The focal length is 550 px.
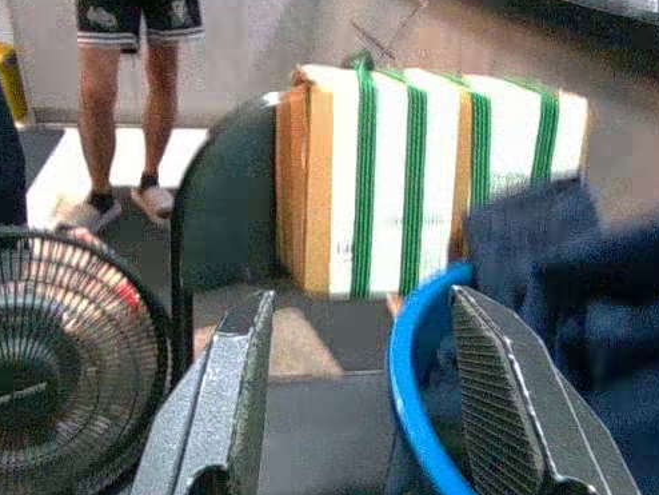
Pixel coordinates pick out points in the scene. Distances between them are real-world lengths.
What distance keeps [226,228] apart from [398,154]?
7.17 inches

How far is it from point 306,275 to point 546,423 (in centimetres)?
35.3

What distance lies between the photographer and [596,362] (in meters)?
0.275

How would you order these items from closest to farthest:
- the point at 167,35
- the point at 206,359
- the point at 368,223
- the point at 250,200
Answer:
the point at 206,359
the point at 368,223
the point at 250,200
the point at 167,35

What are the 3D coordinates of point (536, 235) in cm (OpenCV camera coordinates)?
(14.9, -0.9, 39.3)

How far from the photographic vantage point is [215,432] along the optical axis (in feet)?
0.232

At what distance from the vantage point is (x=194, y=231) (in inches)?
19.42

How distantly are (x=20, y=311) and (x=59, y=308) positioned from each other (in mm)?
37

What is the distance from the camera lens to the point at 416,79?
43.4cm

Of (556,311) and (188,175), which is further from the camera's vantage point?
(188,175)

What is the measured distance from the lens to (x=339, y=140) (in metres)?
0.403

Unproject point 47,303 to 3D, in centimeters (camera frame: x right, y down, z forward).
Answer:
(-29.3, 5.9, 54.0)

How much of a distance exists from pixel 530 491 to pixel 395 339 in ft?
0.841

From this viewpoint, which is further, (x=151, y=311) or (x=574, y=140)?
(x=151, y=311)

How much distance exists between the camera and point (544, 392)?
0.256 feet

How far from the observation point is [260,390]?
0.088m

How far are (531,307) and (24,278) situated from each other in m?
0.471

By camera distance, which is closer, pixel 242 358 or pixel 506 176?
pixel 242 358

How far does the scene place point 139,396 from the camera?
59.7cm

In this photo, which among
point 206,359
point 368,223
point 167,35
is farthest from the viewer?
point 167,35

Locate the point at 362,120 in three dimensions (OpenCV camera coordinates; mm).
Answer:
(25, -95, 403)

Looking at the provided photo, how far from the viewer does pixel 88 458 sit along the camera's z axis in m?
0.585

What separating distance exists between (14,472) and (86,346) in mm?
153
